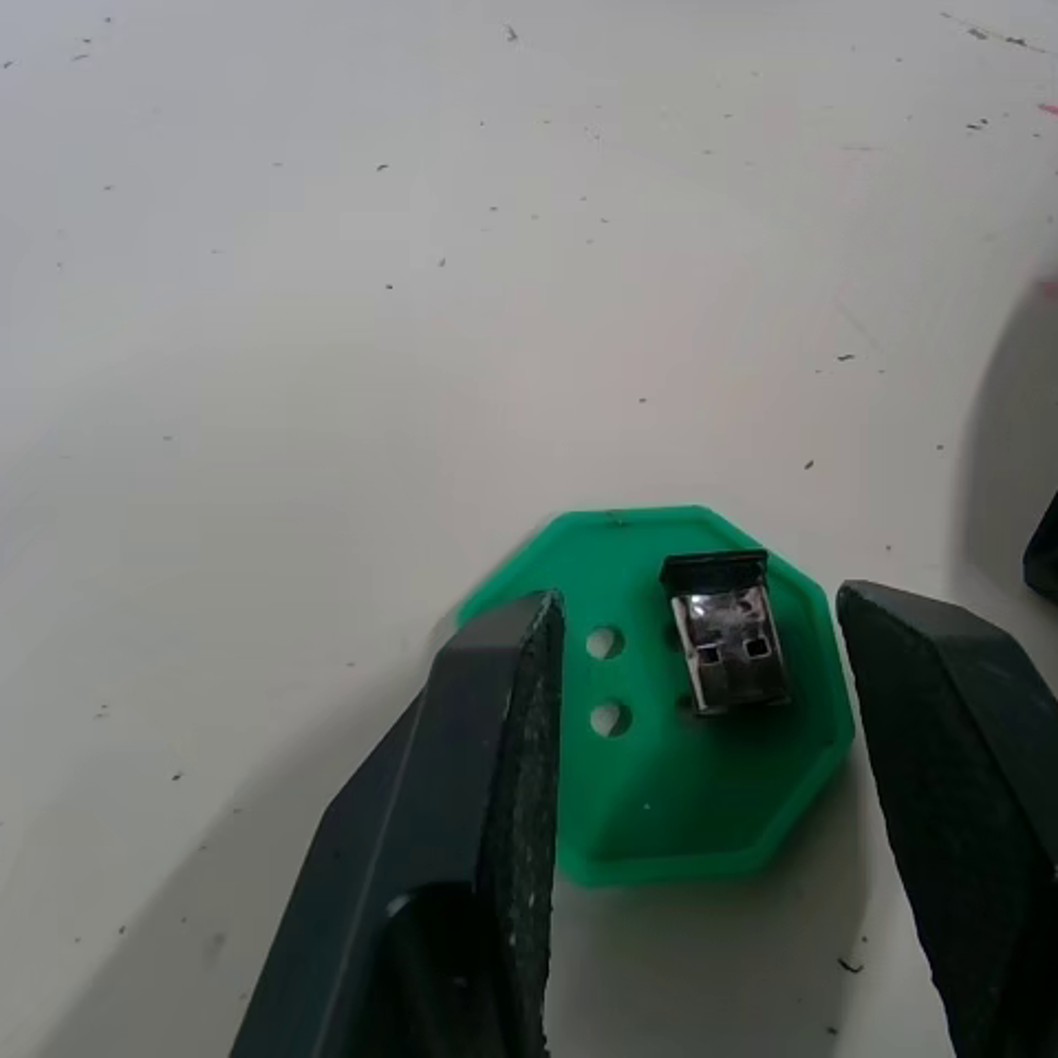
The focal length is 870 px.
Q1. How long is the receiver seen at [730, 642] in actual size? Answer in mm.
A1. 19 mm

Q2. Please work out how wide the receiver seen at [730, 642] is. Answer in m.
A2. 0.011 m

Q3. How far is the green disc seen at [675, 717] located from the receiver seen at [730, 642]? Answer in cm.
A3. 1.1 cm

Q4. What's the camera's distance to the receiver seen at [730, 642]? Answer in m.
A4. 0.104 m

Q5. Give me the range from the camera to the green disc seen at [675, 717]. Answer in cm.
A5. 10.2 cm

